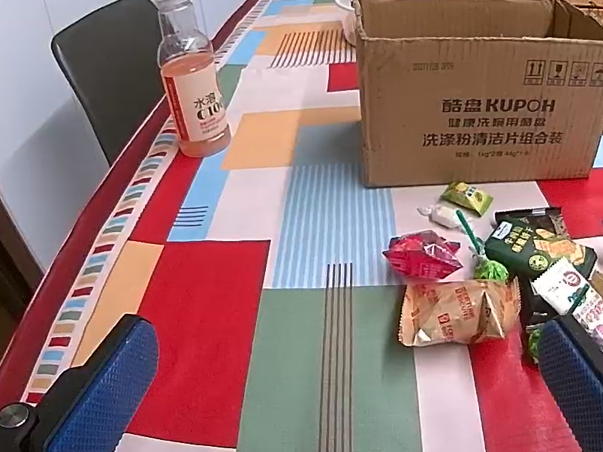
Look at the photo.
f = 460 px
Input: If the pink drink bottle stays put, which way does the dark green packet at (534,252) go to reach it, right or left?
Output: left
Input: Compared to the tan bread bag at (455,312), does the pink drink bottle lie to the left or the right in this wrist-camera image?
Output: left
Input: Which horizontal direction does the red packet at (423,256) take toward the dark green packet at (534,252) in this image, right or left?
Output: right
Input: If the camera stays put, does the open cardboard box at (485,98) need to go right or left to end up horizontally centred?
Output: left
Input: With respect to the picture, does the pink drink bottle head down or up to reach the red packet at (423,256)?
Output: down
